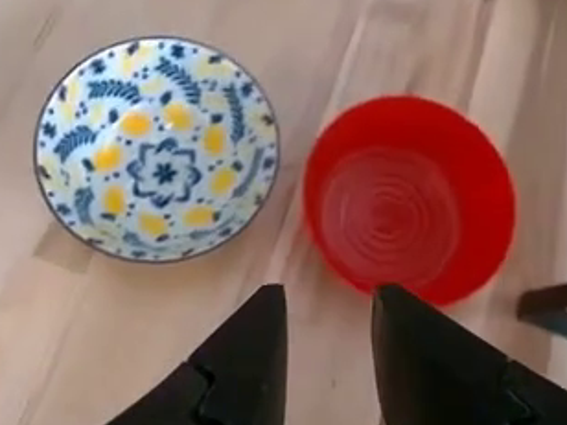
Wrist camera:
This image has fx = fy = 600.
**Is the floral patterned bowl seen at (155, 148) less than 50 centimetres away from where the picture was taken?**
Yes.

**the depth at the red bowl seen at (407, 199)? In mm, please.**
Approx. 365 millimetres.

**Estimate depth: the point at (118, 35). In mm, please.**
Approx. 377 millimetres.

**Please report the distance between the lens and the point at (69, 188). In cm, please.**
Approx. 30.3 centimetres.

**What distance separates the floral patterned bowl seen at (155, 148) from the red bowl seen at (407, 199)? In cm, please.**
Approx. 15.4 centimetres.

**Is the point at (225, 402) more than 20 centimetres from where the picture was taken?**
No.

